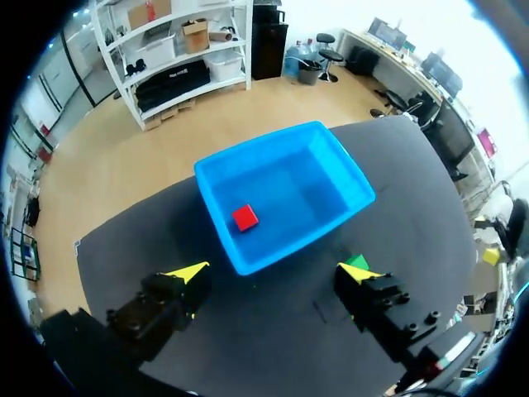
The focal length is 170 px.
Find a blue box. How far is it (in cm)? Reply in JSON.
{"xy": [347, 174], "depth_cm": 26.9}
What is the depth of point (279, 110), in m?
1.37
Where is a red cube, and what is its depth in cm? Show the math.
Location: (245, 217)
Endpoints: (239, 208), (250, 228)
Apparent size = sqrt((250 - 239)**2 + (228 - 208)**2) = 23 px
True size ~ 3.3 cm
Depth = focal length * true size / apparent size = 170 * 3.3 / 23 = 24.4 cm
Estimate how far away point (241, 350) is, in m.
0.20
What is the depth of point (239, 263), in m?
0.18
